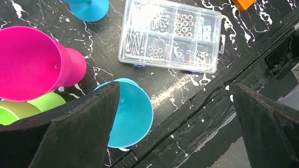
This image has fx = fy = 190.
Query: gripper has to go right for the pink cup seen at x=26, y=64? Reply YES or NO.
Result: NO
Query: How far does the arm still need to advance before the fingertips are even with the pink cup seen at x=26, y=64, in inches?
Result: It's 3.5 inches.
